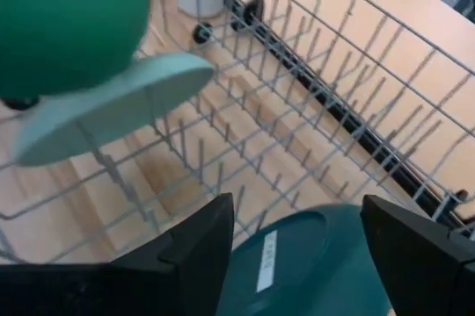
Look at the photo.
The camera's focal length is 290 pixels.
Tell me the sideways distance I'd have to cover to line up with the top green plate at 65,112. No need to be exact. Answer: 0.15m left, approximately.
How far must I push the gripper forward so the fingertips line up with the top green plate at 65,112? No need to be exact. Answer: Approx. 0.10m.
